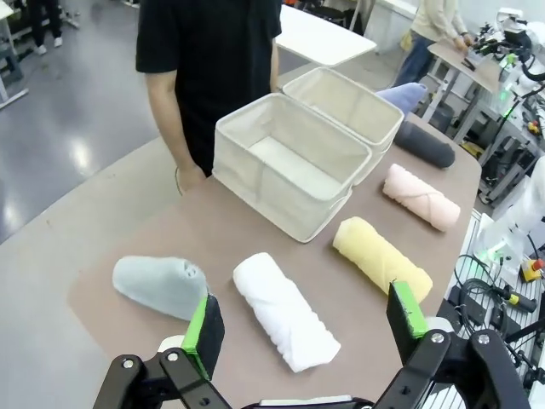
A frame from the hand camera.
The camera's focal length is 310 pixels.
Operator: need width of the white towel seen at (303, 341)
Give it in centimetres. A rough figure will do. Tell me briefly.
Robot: 8 cm wide.
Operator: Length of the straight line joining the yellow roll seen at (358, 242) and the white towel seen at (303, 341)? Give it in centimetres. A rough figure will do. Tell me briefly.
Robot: roughly 23 cm
